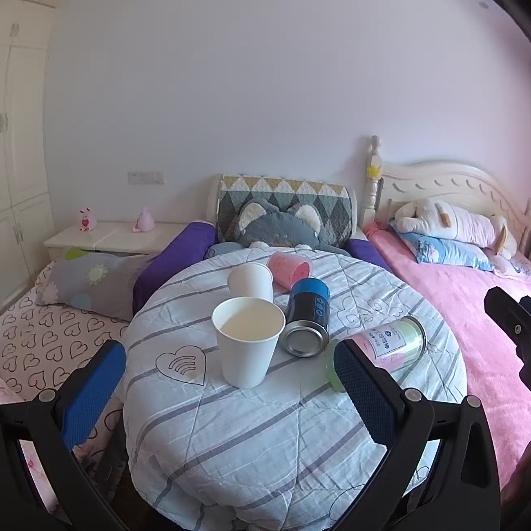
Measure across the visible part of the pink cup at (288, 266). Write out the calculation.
True size ~ 6.1 cm
Edge pixels: (282, 286), (293, 254)
Size in pixels = sqrt((293 - 282)**2 + (286 - 254)**2) = 34 px
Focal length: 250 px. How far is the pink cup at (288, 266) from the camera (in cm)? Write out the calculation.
Depth = focal length * true size / size in pixels = 250 * 6.1 / 34 = 44.9 cm
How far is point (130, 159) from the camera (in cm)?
134.3
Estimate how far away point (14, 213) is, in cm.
125.2
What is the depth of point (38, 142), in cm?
129.9
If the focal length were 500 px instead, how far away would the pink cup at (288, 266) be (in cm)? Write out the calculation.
Depth = focal length * true size / size in pixels = 500 * 6.1 / 34 = 89.7 cm
